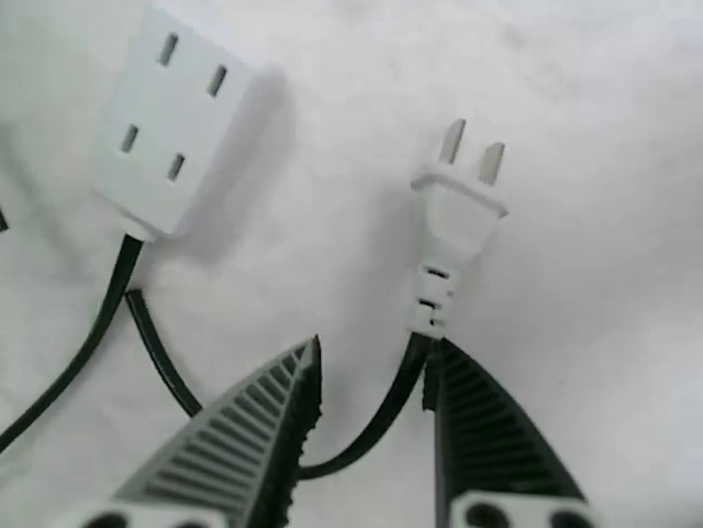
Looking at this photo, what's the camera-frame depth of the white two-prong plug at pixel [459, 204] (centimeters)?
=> 12.7 cm.
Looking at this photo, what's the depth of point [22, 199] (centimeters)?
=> 14.5 cm.
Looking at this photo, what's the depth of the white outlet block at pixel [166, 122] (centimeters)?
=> 11.6 cm.
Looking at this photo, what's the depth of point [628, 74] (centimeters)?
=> 12.4 cm.
